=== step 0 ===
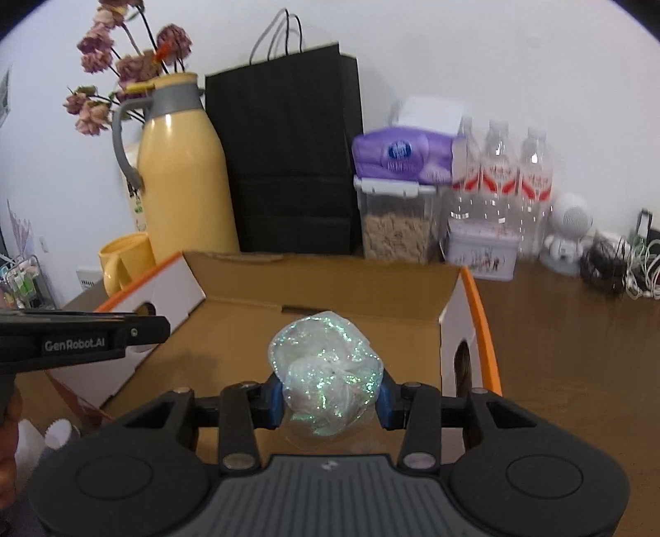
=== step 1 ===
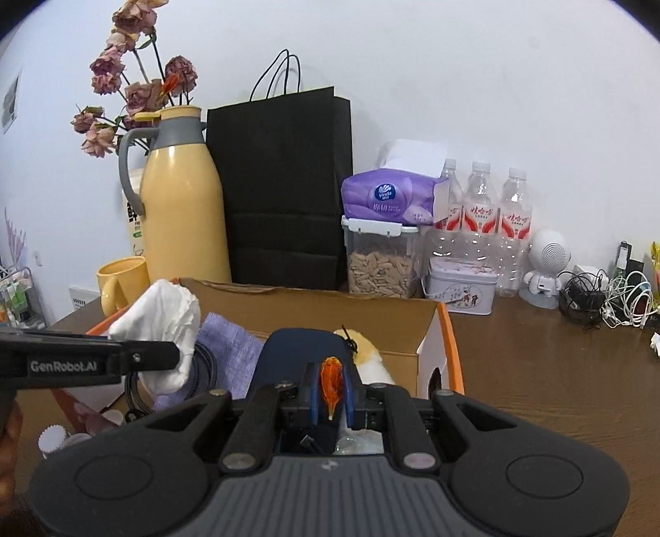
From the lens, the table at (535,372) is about 11.6 inches away.
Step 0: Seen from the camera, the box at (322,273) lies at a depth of 12.4 inches.
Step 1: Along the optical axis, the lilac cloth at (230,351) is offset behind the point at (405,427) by 8.2 inches.
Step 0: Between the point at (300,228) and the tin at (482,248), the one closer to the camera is the tin at (482,248).
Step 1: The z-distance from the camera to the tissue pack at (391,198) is 15.4 inches.
